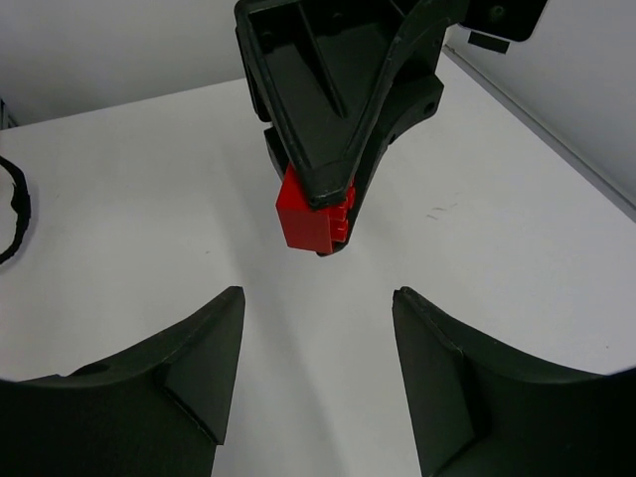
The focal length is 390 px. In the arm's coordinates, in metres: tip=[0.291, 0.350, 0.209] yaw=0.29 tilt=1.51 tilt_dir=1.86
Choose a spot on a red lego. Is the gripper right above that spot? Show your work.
Red lego: at (310, 229)
Where the gripper would land: (310, 431)
Error right in the image ≈ -0.004 m
Error up in the image ≈ 0.019 m
Image right, in the arm's axes = (cos(yaw), sin(yaw)) = (cos(0.29), sin(0.29)) = (0.958, 0.286)
Image up, in the arm's axes = (-sin(yaw), cos(yaw)) = (-0.286, 0.958)
Move = error right * image right + error up * image up = -0.004 * (0.958, 0.286) + 0.019 * (-0.286, 0.958) = (-0.009, 0.017) m
Target = tip + move = (0.291, 0.350) + (-0.009, 0.017) = (0.282, 0.367) m
Length of the move = sqrt((-0.009)^2 + 0.017^2) = 0.019 m
Lined up (within 0.02 m)? 0.019 < 0.02, so yes
